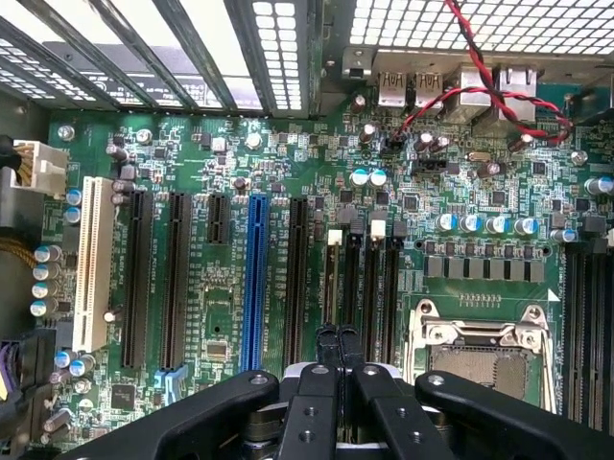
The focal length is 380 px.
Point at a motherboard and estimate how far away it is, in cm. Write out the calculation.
Position in the image: (242, 234)
Opposite edges: (57, 281), (562, 249)
Apparent span = sqrt((562 - 57)**2 + (281 - 249)**2) = 506 px
Physical span ~ 26.5 cm
Depth = focal length * physical span / apparent span = 380 * 26.5 / 506 = 19.9 cm
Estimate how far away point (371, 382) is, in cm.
10.6
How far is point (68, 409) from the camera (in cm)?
19.6
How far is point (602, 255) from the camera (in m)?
0.190
